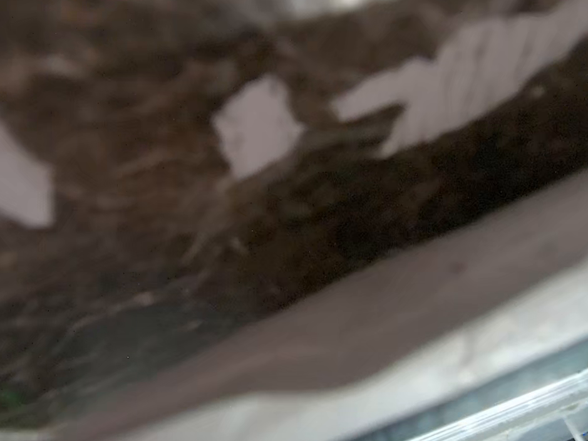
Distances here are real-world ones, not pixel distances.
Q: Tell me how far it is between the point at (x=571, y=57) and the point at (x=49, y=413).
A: 3.1 in
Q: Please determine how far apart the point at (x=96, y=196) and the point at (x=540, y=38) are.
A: 1.6 in
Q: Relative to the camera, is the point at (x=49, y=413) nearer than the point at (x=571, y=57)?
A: no
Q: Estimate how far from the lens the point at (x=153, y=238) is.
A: 1.6 in
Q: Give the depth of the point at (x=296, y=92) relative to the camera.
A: 1.3 in
